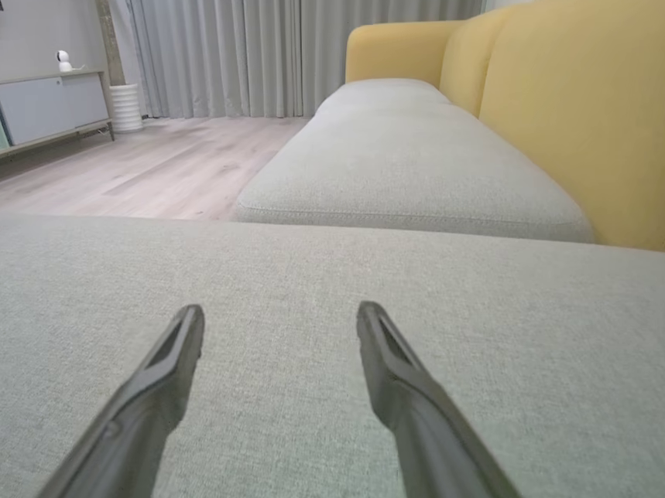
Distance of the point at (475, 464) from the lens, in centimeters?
6.2 cm.
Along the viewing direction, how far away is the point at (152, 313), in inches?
10.1 in.
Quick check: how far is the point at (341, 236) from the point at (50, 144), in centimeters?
317.3 cm.
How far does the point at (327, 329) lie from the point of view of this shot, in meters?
0.249 m.
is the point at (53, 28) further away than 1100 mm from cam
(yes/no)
Yes.
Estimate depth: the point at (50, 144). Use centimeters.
263.7 cm.
